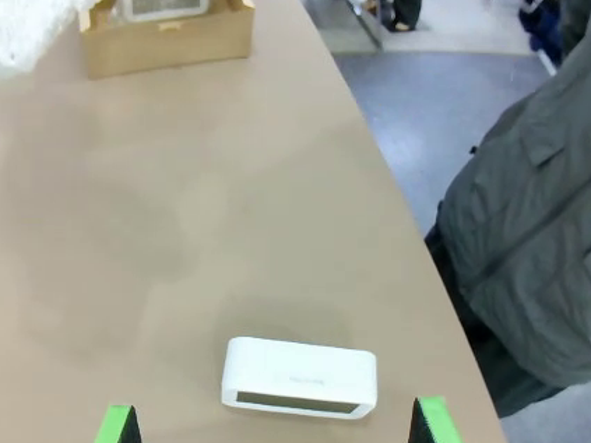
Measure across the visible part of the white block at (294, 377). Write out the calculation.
Actual span ≈ 13.3 cm
Endpoints: (224, 370), (377, 387)
Span in pixels = sqrt((377 - 224)^2 + (387 - 370)^2) = 154 px
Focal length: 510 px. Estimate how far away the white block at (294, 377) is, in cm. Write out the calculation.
Depth = focal length * actual span / span in pixels = 510 * 13.3 / 154 = 44.0 cm
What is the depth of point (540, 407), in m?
1.457
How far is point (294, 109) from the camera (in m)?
0.677
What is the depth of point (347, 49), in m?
2.176
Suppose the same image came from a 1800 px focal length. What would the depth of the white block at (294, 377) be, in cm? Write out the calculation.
Depth = focal length * actual span / span in pixels = 1800 * 13.3 / 154 = 155.5 cm
